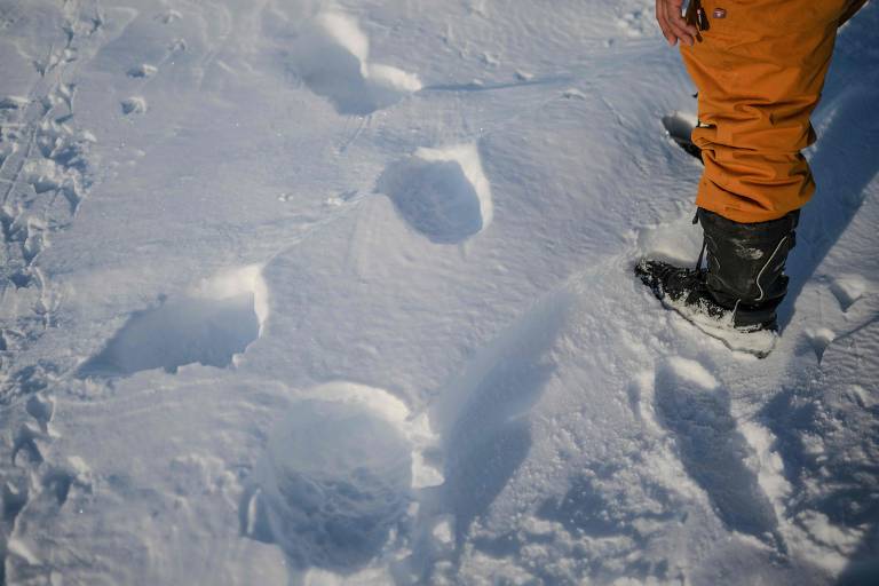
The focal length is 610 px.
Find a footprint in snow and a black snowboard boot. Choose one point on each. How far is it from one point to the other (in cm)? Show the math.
Footprint in snow: at (712, 446), depth ≈ 116.9 cm
Black snowboard boot: at (729, 274), depth ≈ 119.1 cm
Difference in the image plane ≈ 33.2 cm
Depth difference = 119.1 - 116.9 = 2.2 cm
Total distance = sqrt(difference in the image plane^2 + depth difference^2) = sqrt(33.2^2 + 2.2^2) = 33.3 cm
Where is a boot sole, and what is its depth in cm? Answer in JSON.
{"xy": [727, 331], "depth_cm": 125.0}
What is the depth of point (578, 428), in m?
1.202
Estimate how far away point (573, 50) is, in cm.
174.2
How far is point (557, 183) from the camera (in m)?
1.463
